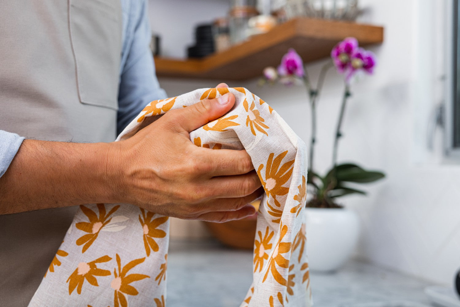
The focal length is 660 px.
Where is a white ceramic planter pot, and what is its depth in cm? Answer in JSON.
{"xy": [331, 237], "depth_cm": 134.3}
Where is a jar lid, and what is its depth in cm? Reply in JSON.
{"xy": [243, 12], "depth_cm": 170.7}
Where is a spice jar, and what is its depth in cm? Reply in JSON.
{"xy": [240, 22], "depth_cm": 171.9}
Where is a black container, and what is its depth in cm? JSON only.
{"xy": [202, 42], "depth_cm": 190.1}
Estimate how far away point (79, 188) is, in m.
0.890
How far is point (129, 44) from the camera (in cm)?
107.2
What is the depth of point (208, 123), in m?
0.897
